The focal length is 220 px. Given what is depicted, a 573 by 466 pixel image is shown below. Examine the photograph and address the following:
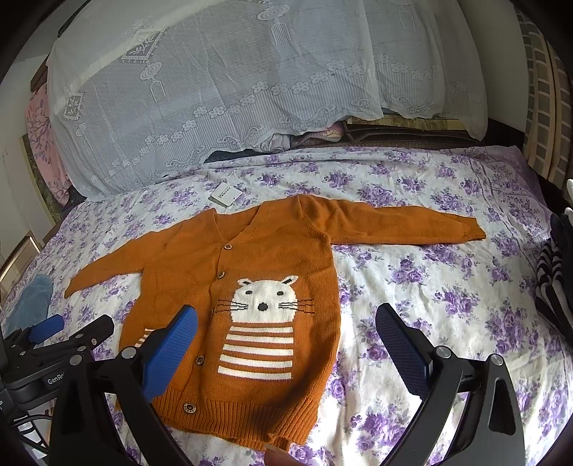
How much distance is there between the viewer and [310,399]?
0.449 ft

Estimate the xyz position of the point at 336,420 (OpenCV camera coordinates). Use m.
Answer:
(0.041, 0.152, 0.141)

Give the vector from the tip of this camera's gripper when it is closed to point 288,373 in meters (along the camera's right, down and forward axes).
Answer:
(-0.001, 0.080, 0.045)

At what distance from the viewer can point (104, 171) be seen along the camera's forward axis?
68.1 centimetres

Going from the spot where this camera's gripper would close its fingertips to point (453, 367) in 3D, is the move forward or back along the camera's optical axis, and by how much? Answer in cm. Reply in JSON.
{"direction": "back", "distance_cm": 7.7}

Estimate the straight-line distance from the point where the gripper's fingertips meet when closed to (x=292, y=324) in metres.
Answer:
0.093

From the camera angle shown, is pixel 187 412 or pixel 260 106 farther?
pixel 260 106

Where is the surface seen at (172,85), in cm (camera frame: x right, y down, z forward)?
(-38.3, -52.5, 51.5)

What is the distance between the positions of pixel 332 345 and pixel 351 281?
0.308ft

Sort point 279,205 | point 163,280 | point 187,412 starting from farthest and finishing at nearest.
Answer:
1. point 279,205
2. point 163,280
3. point 187,412

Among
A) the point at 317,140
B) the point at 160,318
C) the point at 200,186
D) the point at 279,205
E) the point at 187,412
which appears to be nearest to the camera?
the point at 187,412

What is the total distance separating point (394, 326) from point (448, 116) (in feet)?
2.499

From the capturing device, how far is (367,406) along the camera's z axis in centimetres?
14.4

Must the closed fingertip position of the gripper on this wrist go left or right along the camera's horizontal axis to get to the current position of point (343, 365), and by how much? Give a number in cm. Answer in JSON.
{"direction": "right", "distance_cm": 5.2}

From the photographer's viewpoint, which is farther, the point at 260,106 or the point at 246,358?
the point at 260,106

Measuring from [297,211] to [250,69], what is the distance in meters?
0.485

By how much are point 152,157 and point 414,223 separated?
2.807ft

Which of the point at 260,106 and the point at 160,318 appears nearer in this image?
the point at 160,318

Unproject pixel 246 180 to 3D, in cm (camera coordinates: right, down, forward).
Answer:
(-10.1, -15.2, 51.1)

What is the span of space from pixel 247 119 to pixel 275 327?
622 mm

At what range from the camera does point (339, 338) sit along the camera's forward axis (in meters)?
0.187

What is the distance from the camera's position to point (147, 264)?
32.9cm

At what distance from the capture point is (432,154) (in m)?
0.400

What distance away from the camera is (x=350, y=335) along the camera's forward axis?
0.671ft

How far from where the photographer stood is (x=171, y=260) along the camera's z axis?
33.5 centimetres

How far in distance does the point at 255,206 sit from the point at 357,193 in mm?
208

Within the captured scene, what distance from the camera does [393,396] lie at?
14.3 centimetres
